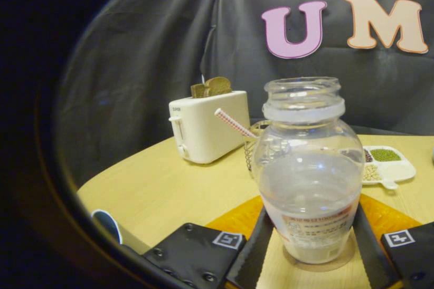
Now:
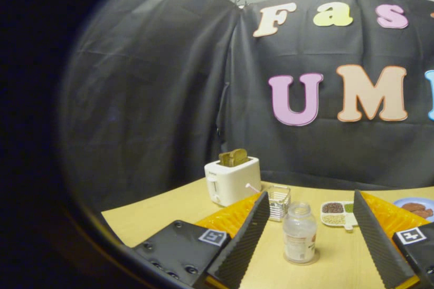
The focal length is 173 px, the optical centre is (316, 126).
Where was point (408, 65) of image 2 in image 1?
[422, 3]
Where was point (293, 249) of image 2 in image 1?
[313, 240]
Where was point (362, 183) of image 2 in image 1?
[379, 129]
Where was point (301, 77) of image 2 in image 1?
[301, 6]
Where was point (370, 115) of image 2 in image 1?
[386, 43]
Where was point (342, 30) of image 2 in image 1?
out of view
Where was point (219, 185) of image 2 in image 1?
[184, 125]
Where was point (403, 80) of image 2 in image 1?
[419, 14]
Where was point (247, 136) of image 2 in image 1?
[236, 77]
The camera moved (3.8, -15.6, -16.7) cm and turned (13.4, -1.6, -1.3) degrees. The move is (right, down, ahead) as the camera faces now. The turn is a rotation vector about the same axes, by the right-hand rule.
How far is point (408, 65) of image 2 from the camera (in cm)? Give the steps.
In image 1: (422, 3)
Lens distortion: too large to triangulate
Depth ~ 73.2 cm
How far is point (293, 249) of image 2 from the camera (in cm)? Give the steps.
In image 1: (313, 240)
Lens distortion: too large to triangulate
Depth ~ 22.9 cm
